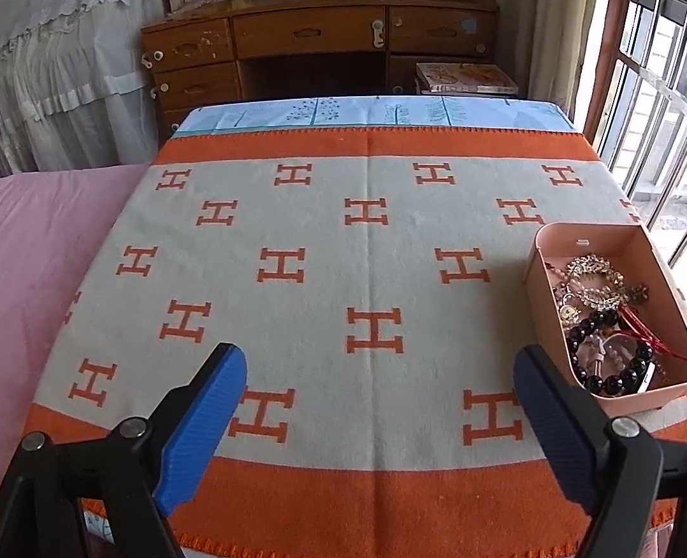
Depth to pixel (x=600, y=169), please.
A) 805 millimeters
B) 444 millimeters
B)

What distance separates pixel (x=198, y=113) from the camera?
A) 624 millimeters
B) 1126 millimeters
A)

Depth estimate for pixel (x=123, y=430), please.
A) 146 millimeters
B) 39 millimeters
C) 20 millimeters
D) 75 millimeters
D)

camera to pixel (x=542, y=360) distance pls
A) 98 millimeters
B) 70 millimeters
A)

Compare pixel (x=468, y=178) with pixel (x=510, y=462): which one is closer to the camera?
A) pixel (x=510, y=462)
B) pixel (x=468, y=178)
A)

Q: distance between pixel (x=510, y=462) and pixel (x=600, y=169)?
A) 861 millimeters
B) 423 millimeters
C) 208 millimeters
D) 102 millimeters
B)

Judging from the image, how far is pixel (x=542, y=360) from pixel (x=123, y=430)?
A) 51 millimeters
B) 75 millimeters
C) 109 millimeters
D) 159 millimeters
C)

